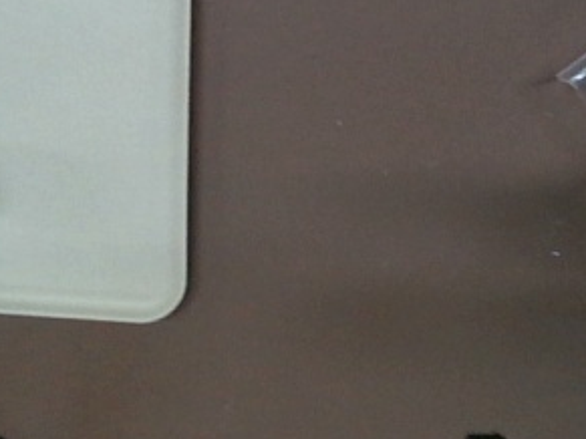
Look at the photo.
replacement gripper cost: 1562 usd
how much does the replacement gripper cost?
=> 1562 usd
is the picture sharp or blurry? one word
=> blurry
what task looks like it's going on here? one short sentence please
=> no clear task can be made out, since nothing is being held or moved in view.
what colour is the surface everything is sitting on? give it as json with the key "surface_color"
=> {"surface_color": "brown"}
Depth estimate for point (33, 135), please. [centimeters] Use a full sentence.
=> The distance from the camera to point (33, 135) comes out to 53.1 cm.
